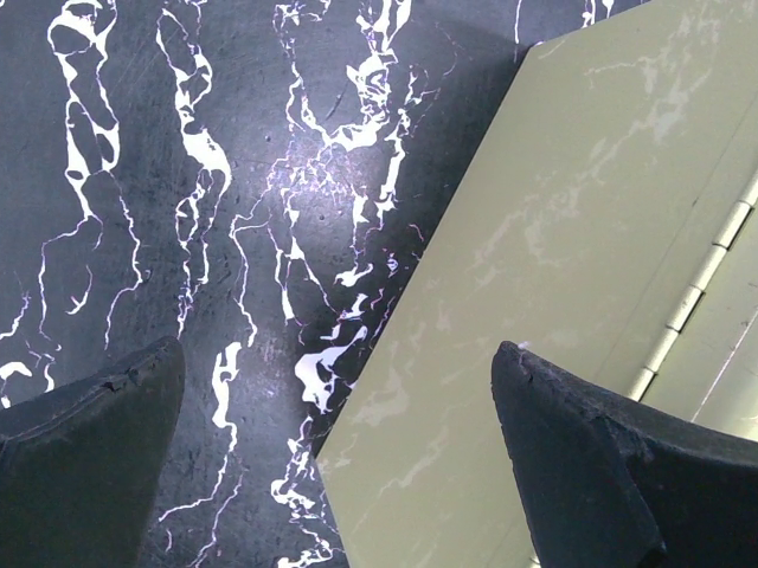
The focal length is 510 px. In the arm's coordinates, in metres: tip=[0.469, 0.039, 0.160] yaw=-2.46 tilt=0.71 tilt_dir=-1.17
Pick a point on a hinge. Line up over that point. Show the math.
Hinge: pixel (746, 195)
Spot straight below the gripper: (279, 271)
Gap right in the image ≈ 0.100 m
Gap up in the image ≈ 0.045 m
Image right, in the arm's axes = (cos(yaw), sin(yaw)) = (cos(-2.46), sin(-2.46)) = (-0.777, -0.630)
Image up, in the arm's axes = (-sin(yaw), cos(yaw)) = (0.630, -0.777)
Move = gap right × image right + gap up × image up = 0.100 × (-0.777, -0.630) + 0.045 × (0.630, -0.777) = (-0.049, -0.098) m
New position = tip + move = (0.469, 0.039) + (-0.049, -0.098) = (0.420, -0.059) m
Distance to move = √((-0.049)² + (-0.098)²) = 0.110 m
Lined up before the move (within 0.02 m)? 0.110 ≥ 0.02, so no
